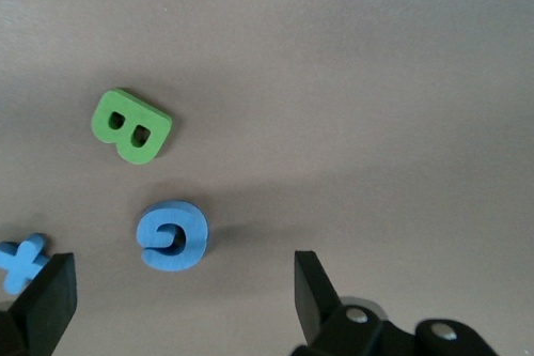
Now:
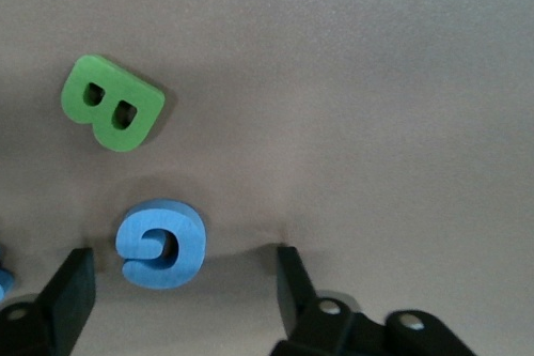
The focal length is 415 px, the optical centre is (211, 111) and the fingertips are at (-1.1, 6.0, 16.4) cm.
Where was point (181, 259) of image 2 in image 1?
[188, 247]
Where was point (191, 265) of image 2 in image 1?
[196, 252]
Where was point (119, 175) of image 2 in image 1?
[137, 182]
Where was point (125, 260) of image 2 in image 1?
[144, 248]
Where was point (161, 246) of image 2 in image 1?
[172, 237]
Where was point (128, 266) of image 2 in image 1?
[146, 253]
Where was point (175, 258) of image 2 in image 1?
[183, 246]
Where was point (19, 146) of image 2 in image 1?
[59, 160]
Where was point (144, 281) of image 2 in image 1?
[159, 265]
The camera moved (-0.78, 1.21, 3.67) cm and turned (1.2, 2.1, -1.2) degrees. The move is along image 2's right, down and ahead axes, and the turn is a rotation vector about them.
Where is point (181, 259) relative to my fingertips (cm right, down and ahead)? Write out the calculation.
In image 1: (188, 247)
Lens distortion: small, but the parallax is too slight for a reliable depth
Depth ≈ 14.6 cm
Right of the camera = (x - centre x) × depth / focal length = (181 - 211) × 14.6 / 415 = -1.1 cm
Down from the camera = (y - centre y) × depth / focal length = (259 - 111) × 14.6 / 415 = 5.2 cm
From the fingertips = (right, down, depth) - fingertips = (-1.1, 5.2, 14.6) - (-1.1, 6.0, 16.4) = (0.0, -0.8, -1.8) cm
Between the fingers? yes
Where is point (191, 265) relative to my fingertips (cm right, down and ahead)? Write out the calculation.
In image 1: (196, 252)
Lens distortion: small
Without the rotation = (196, 252) rotated by (-1.2, -2.1, 1.2) degrees = (178, 262)
Shift in x = 178 - 191 = -13 px
Pixels from centre = 178 - 211 = -33 px
Depth = (focal length × move right - pixels from centre × move ahead) / shift = (415 × (-0.78) - (-33) × 3.67) / (-13) = (-323.7 - (-121.11)) / (-13) = -202.59 / (-13) = 15.6 cm
Right of the camera = (x - centre x) × depth / focal length = (191 - 211) × 15.6 / 415 = -0.8 cm
Down from the camera = (y - centre y) × depth / focal length = (265 - 111) × 15.6 / 415 = 5.8 cm
From the fingertips = (right, down, depth) - fingertips = (-0.8, 5.8, 15.6) - (-1.1, 6.0, 16.4) = (0.3, -0.2, -0.8) cm
Between the fingers? yes
